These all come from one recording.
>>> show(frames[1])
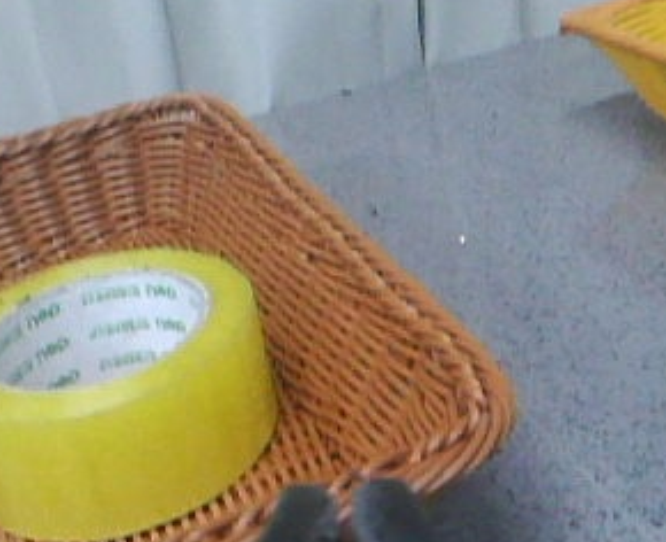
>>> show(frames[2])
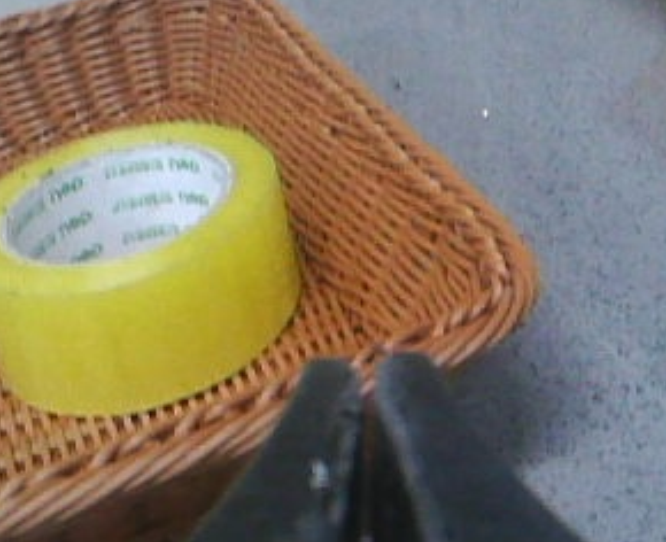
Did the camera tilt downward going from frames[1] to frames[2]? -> Yes.
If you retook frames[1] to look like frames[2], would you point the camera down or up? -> Down.
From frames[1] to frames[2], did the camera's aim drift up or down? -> Down.
